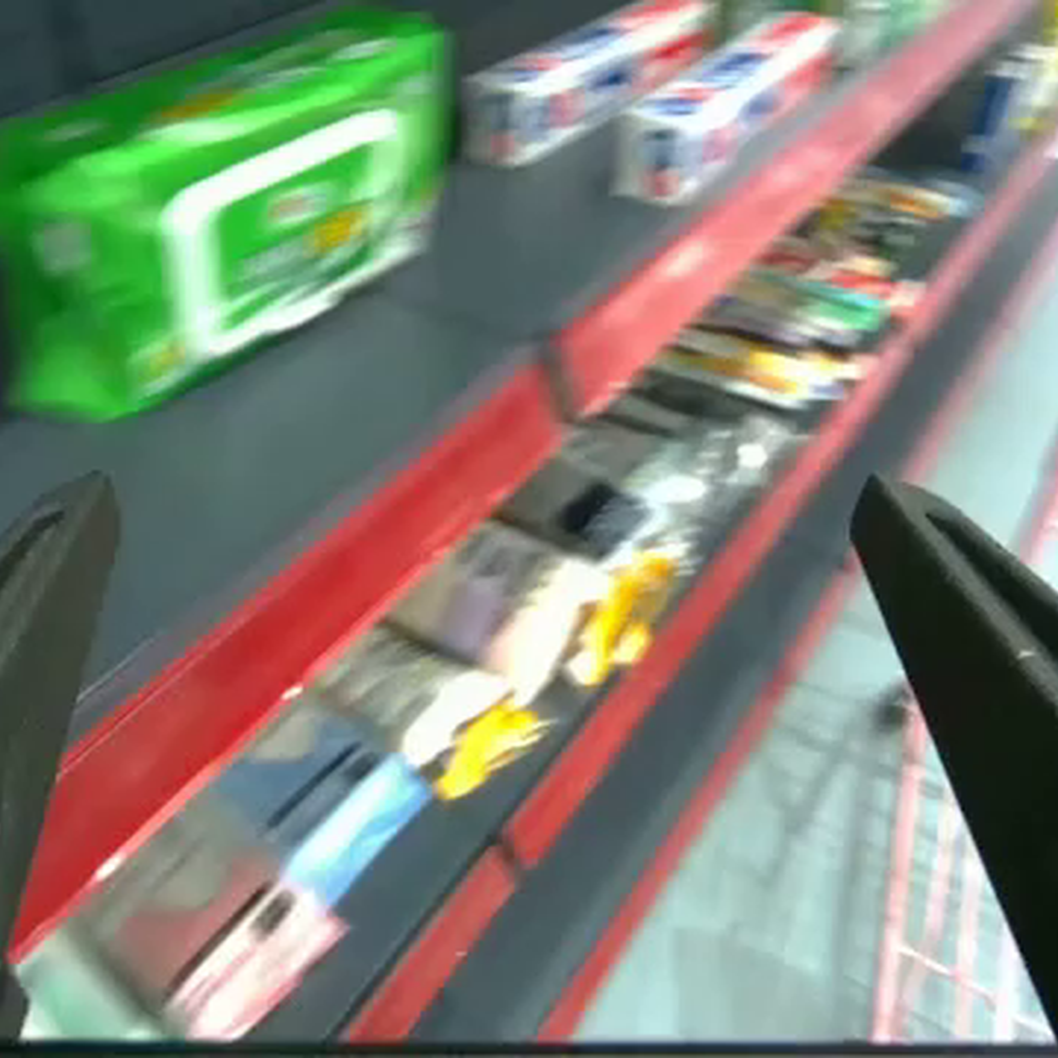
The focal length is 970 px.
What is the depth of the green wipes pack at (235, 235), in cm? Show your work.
Real size ≈ 11.4 cm
Endpoints: (175, 61), (272, 339)
Size in pixels = √((272 - 175)² + (339 - 61)²) = 294 px
Distance = focal length · real size / size in pixels = 970 · 11.4 / 294 = 37.6 cm
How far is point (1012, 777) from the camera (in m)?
0.101
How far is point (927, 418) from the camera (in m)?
1.540
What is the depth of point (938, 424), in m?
1.535
